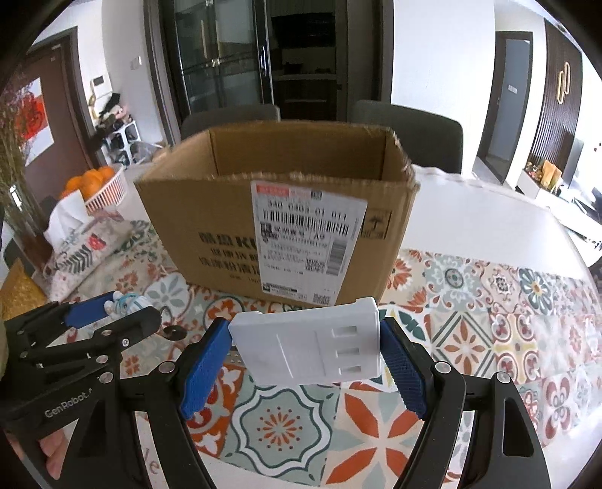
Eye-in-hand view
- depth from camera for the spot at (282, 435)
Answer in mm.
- 160 mm
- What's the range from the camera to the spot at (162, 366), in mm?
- 68 mm
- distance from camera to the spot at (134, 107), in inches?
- 46.3 in
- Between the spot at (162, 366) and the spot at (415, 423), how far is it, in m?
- 0.211 m
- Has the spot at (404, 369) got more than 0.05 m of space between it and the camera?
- Yes
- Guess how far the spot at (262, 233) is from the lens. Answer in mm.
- 174 mm
